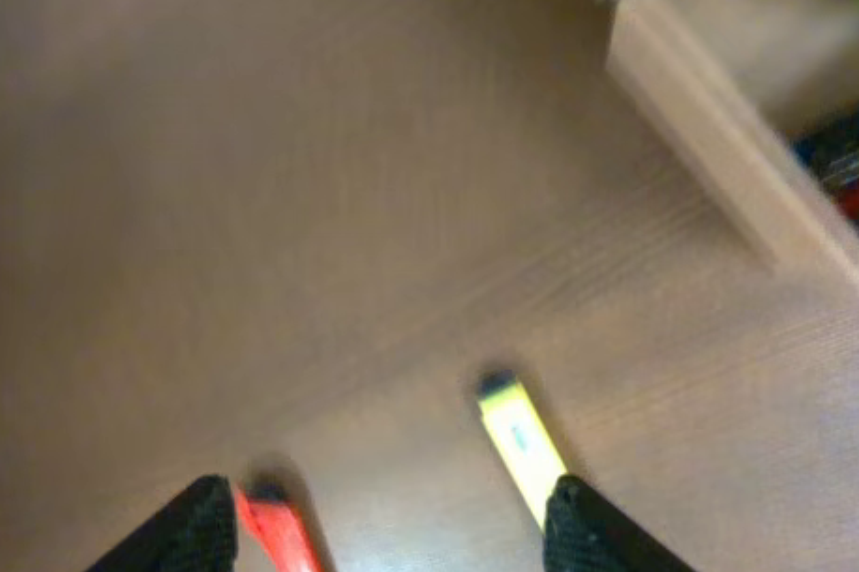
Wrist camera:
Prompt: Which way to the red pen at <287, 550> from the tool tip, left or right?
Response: Left

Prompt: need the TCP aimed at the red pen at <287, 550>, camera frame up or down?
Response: Down

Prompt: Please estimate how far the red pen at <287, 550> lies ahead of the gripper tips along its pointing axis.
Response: About 195 mm

